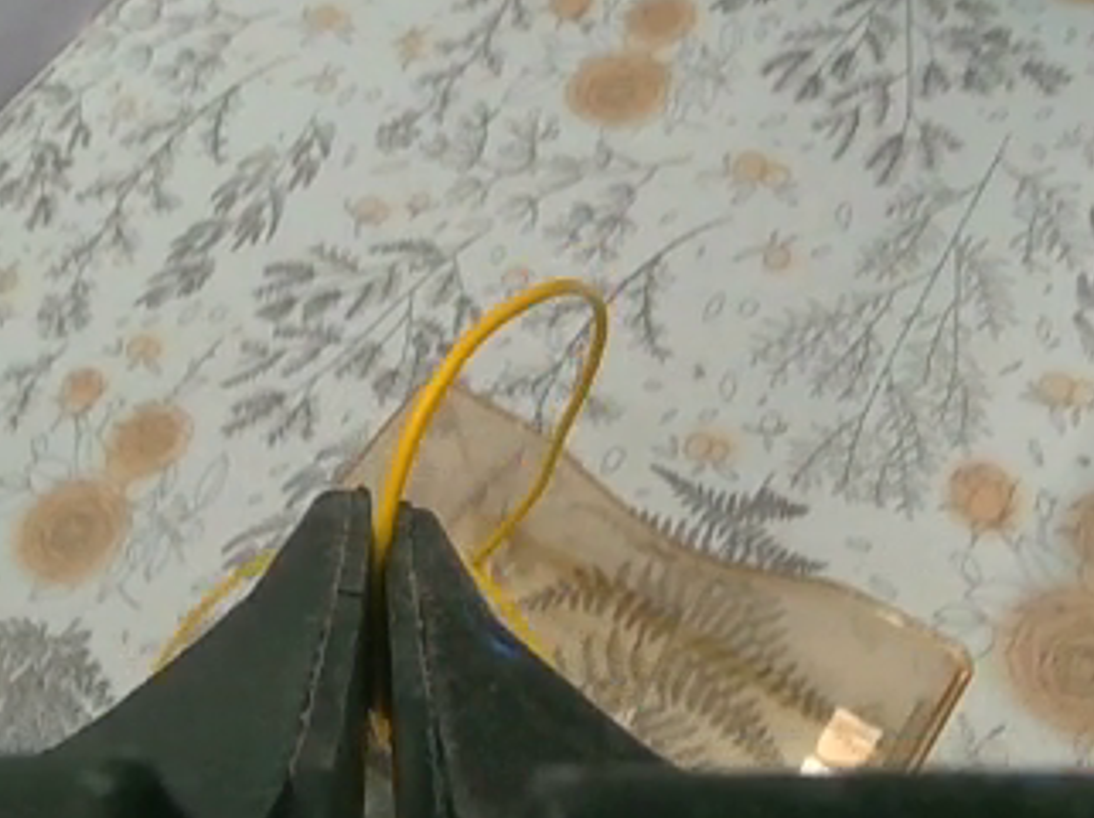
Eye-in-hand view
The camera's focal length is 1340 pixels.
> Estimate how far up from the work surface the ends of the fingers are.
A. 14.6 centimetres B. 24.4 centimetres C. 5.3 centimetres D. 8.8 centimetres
B
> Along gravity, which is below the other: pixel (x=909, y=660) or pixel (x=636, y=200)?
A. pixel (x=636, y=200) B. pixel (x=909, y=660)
A
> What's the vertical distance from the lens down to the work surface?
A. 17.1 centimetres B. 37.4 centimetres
B
